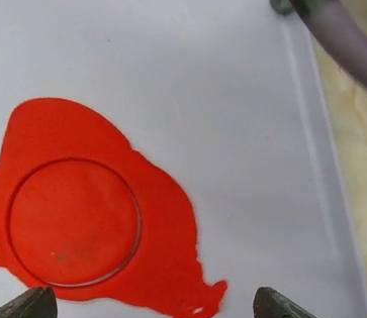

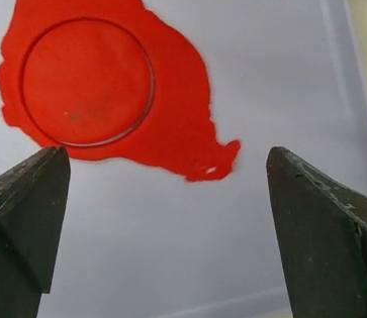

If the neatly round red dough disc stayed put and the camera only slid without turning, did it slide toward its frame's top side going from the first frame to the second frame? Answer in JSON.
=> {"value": "no"}
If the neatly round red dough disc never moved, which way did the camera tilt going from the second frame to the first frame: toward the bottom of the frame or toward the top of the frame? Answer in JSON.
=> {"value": "toward the top of the frame"}
